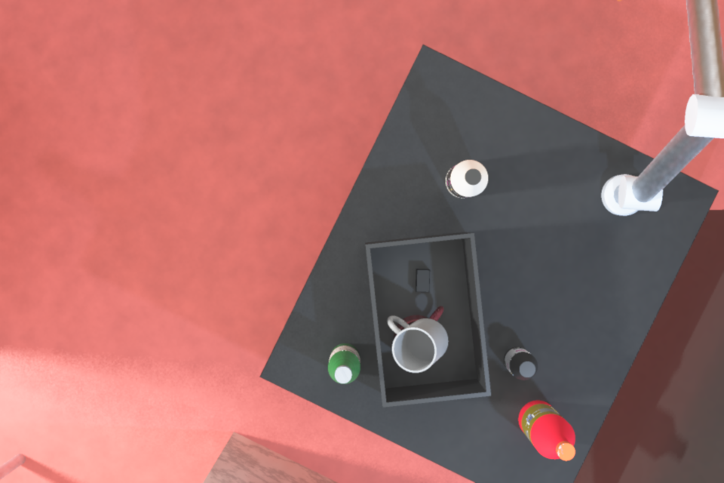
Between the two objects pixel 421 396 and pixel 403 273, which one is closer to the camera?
pixel 421 396

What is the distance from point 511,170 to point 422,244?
0.229m

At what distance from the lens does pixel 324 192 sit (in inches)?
108.20

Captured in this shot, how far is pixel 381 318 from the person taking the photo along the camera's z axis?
213.5cm

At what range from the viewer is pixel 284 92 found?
2.743 meters

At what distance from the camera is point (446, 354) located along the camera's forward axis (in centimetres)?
213.7

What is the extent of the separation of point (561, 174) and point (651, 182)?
0.294 m

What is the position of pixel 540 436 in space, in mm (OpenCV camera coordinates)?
(322, 351, 1937)

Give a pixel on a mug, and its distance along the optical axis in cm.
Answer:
(418, 343), 204.2 cm

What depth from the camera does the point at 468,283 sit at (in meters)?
2.094

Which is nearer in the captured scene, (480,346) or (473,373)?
(480,346)

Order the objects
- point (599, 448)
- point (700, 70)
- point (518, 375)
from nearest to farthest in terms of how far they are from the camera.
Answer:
point (700, 70)
point (518, 375)
point (599, 448)

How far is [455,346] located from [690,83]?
1.081 metres

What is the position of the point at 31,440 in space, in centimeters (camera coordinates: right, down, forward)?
(-84.9, 51.0, 276.0)

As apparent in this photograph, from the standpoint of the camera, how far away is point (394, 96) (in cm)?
274.4

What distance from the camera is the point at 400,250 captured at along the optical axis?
213.3 centimetres

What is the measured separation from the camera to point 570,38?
2.741 m

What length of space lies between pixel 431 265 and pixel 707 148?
1007 millimetres
